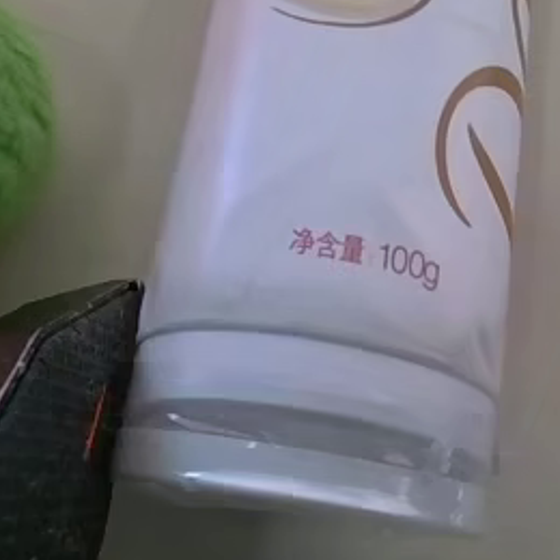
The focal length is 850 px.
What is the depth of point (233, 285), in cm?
8.7
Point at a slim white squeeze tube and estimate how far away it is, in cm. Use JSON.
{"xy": [326, 313], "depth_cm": 8.6}
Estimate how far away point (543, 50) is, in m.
0.146
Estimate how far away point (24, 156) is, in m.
0.109
